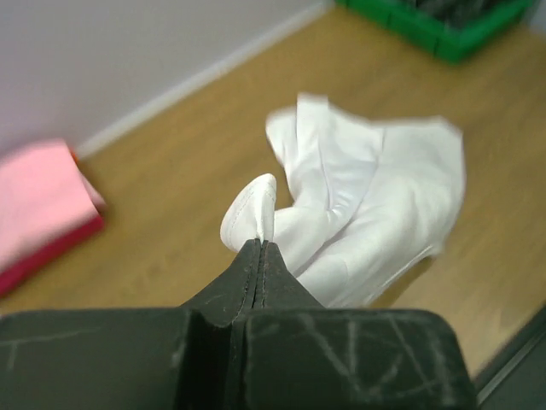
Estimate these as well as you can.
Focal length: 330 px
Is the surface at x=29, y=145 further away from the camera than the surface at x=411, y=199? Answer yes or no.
yes
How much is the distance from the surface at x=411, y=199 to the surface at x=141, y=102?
about 55.9 cm
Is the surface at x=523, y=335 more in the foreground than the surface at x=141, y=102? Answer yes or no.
yes
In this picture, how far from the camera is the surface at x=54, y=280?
about 52.6 cm
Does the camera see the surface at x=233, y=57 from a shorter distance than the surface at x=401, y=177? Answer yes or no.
no
